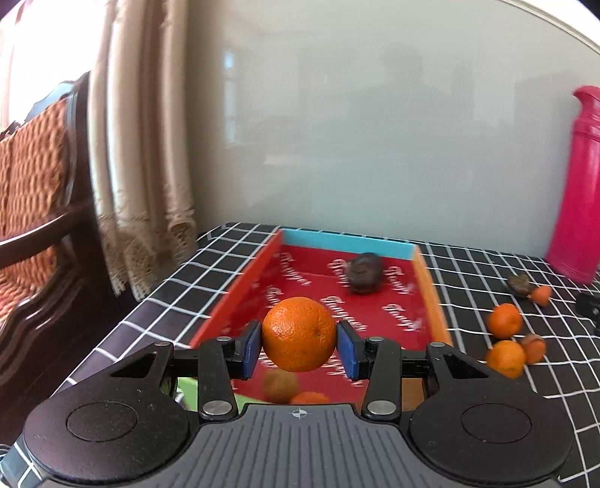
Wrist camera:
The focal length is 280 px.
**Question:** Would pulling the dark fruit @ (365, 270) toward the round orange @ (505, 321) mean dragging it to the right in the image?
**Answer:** yes

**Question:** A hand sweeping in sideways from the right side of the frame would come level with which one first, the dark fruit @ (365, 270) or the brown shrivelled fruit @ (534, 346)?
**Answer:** the brown shrivelled fruit

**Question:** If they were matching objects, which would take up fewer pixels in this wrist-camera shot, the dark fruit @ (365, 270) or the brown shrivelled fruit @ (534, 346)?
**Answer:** the dark fruit

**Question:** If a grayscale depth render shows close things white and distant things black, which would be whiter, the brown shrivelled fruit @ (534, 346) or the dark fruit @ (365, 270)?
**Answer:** the brown shrivelled fruit

